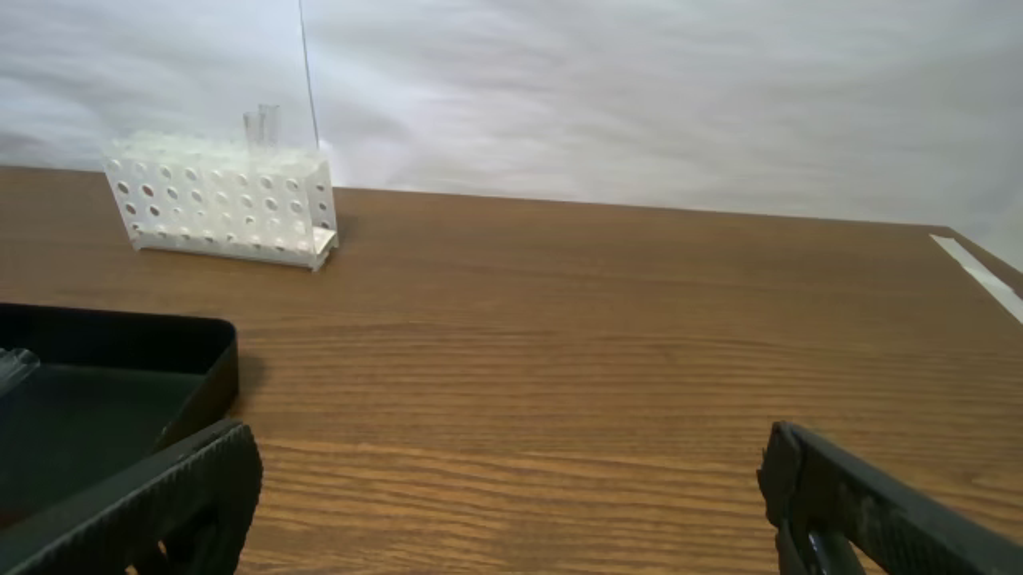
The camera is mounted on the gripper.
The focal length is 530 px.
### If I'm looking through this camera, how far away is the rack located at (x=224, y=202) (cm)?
44.1 centimetres

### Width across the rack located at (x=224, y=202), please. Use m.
0.100 metres

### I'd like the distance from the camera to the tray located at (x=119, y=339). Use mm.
333 millimetres

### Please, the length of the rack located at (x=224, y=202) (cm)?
18.4 centimetres

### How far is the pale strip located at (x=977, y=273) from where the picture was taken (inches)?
21.8 inches

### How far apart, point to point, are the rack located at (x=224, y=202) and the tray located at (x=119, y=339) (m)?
0.152 metres

